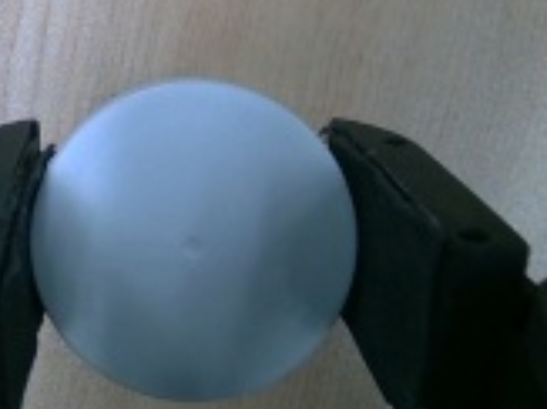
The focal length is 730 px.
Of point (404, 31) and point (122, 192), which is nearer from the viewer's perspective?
point (122, 192)

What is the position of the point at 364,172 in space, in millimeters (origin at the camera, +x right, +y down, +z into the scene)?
(10, -4, 91)

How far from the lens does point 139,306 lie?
83mm

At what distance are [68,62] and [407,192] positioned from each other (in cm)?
7.6

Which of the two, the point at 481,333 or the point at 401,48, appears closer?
the point at 481,333

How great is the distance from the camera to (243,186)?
0.277 ft

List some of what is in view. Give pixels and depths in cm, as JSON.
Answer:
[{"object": "pale blue-grey ball", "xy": [192, 239], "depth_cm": 8.3}]

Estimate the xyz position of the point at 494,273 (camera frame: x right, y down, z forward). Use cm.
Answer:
(2.1, 0.6, 7.7)

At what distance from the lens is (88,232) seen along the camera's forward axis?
0.08 m

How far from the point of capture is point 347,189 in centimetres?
9.0

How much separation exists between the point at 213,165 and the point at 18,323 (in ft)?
0.09

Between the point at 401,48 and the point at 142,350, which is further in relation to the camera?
the point at 401,48

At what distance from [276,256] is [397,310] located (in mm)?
14

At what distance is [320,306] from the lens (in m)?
0.09

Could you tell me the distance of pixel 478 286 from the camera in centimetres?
7.8

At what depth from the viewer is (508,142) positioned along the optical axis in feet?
0.49

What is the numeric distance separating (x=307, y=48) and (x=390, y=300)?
0.07 meters

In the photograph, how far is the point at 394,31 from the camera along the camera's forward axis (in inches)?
5.62
